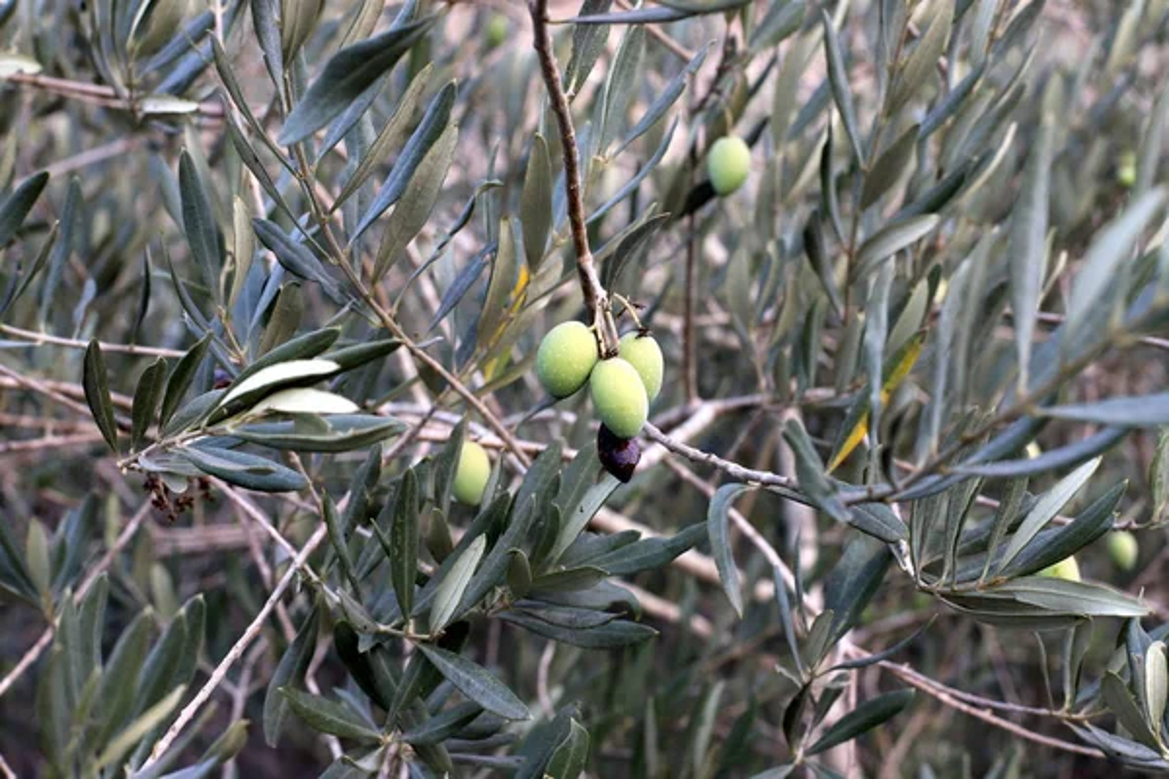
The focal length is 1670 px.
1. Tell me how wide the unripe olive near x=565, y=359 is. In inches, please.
0.6 inches.
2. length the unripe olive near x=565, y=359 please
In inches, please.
0.9 inches.
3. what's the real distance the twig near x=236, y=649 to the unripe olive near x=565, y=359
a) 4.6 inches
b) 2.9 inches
a
